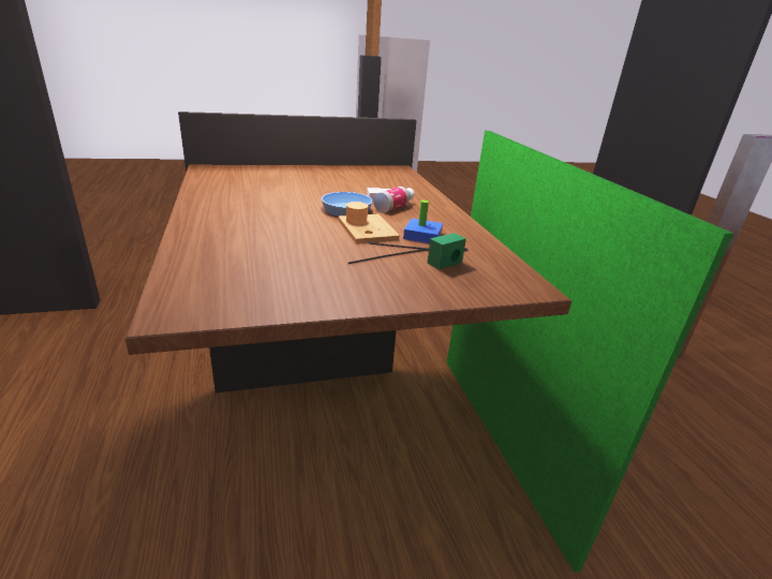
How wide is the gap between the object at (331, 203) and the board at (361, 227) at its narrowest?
1 cm.
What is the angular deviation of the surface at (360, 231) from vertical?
89 degrees.
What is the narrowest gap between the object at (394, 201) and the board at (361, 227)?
4 cm.
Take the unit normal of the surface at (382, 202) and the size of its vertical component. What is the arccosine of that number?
89 degrees.
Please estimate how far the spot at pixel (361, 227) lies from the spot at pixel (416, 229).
12 cm.
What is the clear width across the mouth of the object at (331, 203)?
12 cm.
